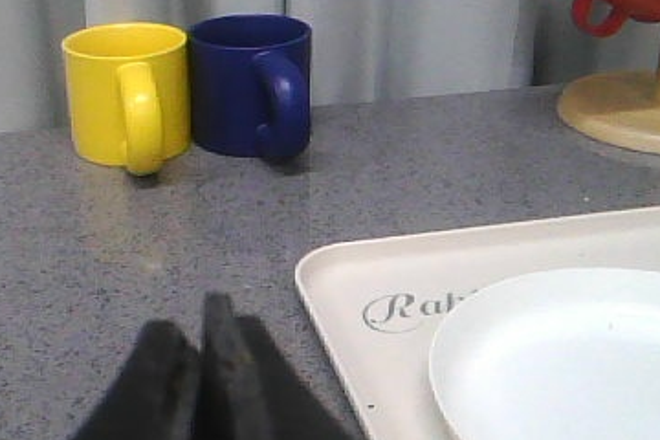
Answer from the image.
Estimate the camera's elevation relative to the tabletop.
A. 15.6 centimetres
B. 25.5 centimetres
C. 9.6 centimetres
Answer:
B
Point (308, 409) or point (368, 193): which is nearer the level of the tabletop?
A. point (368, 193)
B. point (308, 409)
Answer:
A
